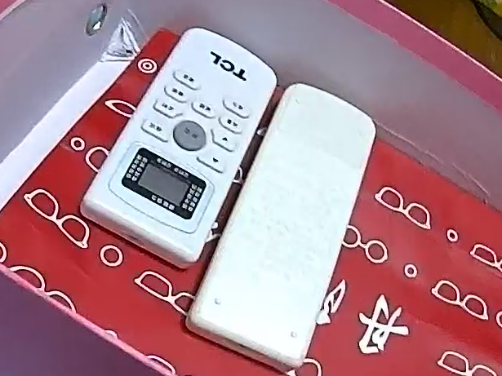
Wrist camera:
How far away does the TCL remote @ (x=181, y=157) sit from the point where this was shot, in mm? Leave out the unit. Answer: 273
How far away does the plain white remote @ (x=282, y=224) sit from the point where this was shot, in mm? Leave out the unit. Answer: 274
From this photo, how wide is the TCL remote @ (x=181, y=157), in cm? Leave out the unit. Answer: 5.7
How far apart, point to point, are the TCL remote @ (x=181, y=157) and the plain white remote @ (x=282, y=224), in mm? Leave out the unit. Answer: 55
